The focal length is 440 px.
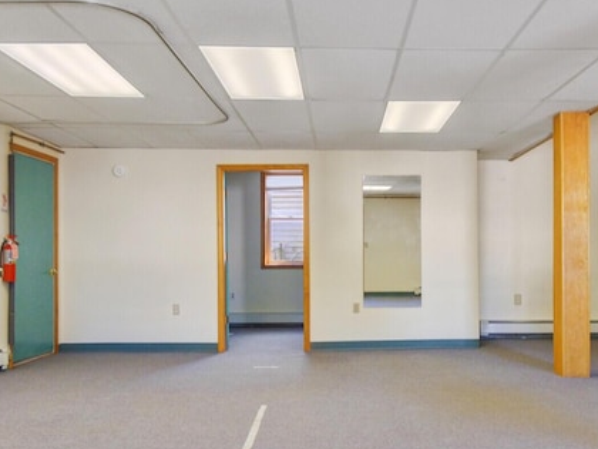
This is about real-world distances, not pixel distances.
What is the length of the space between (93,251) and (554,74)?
5252 millimetres

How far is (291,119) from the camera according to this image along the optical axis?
4.28m

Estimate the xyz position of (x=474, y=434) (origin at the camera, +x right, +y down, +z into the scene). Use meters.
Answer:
(1.12, 1.33, 2.63)

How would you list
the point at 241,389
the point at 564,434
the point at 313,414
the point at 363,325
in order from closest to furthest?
the point at 564,434
the point at 313,414
the point at 241,389
the point at 363,325

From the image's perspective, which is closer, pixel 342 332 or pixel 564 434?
pixel 564 434

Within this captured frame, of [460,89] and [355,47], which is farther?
[460,89]

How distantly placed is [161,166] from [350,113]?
2700 mm

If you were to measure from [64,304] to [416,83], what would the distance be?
482 cm

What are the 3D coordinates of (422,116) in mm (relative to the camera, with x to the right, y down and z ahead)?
(1211, -1046, 4180)

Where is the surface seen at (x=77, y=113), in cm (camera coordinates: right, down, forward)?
(-206, -104, 436)

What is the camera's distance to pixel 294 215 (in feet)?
24.5

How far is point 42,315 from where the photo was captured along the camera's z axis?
207 inches

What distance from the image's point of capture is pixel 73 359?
200 inches

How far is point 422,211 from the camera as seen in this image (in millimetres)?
5415

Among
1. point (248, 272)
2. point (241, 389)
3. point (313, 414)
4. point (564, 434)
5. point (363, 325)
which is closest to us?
point (564, 434)

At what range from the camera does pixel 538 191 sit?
19.0 feet

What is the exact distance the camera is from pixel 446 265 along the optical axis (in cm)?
534

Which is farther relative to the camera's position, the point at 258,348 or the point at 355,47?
the point at 258,348

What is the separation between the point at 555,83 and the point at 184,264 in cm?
439

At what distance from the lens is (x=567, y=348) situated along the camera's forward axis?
3802mm

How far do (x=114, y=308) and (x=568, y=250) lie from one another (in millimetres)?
5120

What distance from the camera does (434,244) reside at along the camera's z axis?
5.37 metres

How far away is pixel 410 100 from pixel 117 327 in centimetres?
432
